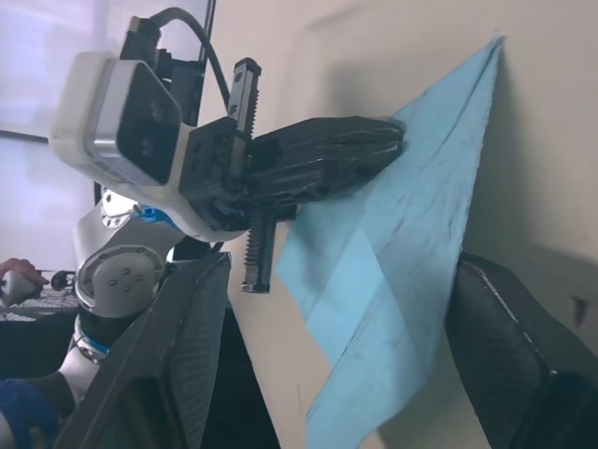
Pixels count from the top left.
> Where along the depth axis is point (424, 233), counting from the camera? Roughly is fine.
Seen from the camera, point (424, 233) lies at a depth of 101 millimetres.
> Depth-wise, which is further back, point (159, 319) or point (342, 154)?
Checking point (159, 319) against point (342, 154), the farther from the camera turns out to be point (342, 154).
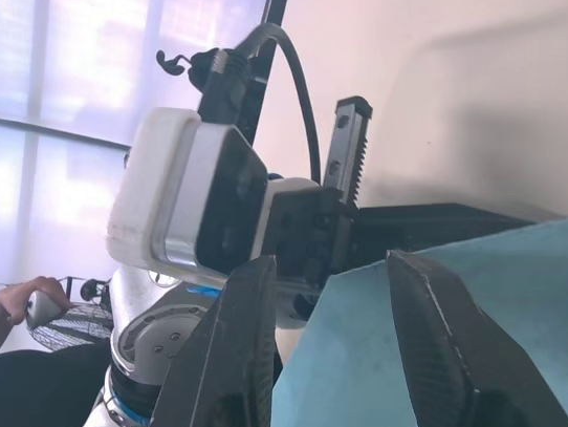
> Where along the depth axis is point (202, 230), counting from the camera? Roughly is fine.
Seen from the camera, point (202, 230) lies at a depth of 105 millimetres.
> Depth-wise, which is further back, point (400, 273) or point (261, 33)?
Checking point (400, 273) against point (261, 33), the farther from the camera turns out to be point (261, 33).
